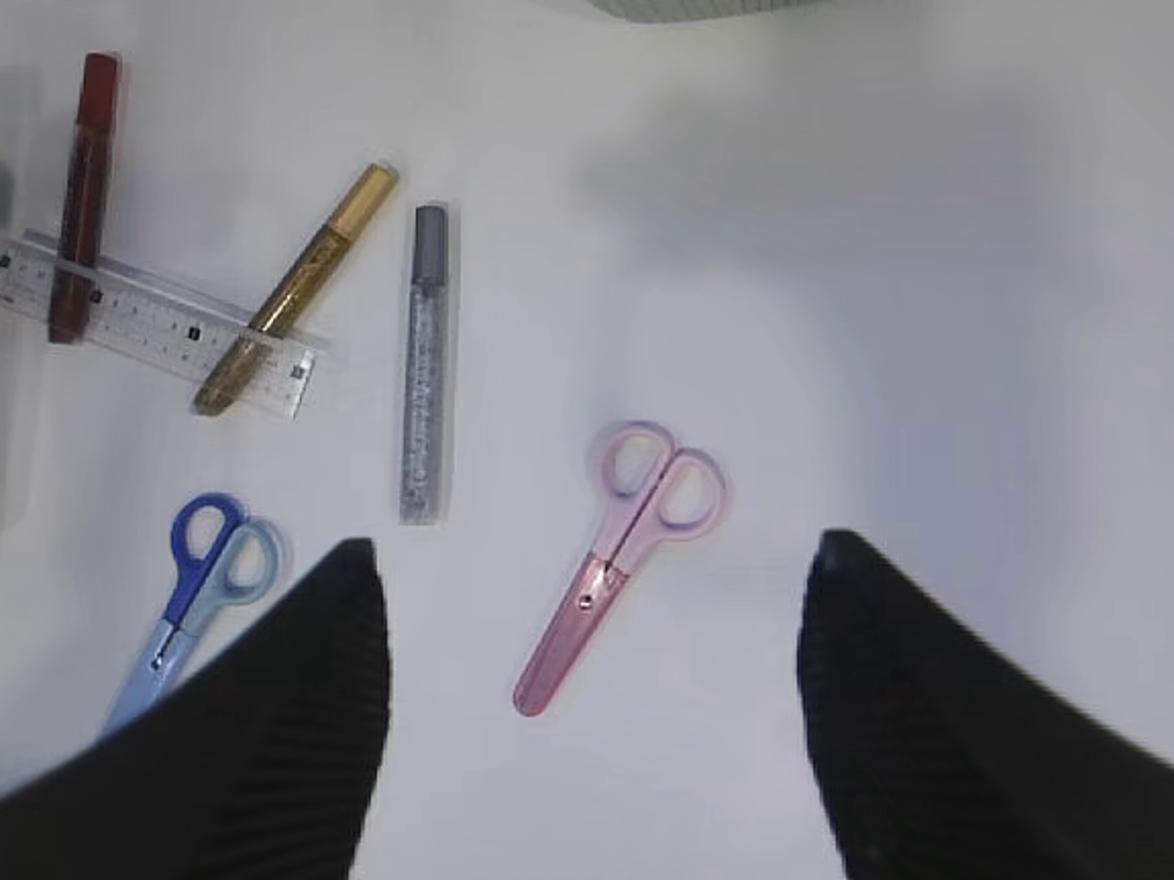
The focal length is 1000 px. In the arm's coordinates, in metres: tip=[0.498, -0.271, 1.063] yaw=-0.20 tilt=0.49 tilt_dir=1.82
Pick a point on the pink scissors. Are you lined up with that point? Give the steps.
Pink scissors: pixel (624, 567)
Going straight down, the gripper lands at: (733, 424)
Error right in the image ≈ -0.041 m
Error up in the image ≈ -0.055 m
Image right, in the arm's axes = (cos(yaw), sin(yaw)) = (cos(-0.20), sin(-0.20)) = (0.980, -0.199)
Image up, in the arm's axes = (-sin(yaw), cos(yaw)) = (0.199, 0.980)
Move = error right × image right + error up × image up = -0.041 × (0.980, -0.199) + (-0.055) × (0.199, 0.980) = (-0.051, -0.046) m
New position = tip + move = (0.498, -0.271) + (-0.051, -0.046) = (0.447, -0.317) m
Length of the move = √((-0.051)² + (-0.046)²) = 0.069 m
Lined up (within 0.02 m)? 0.069 ≥ 0.02, so no
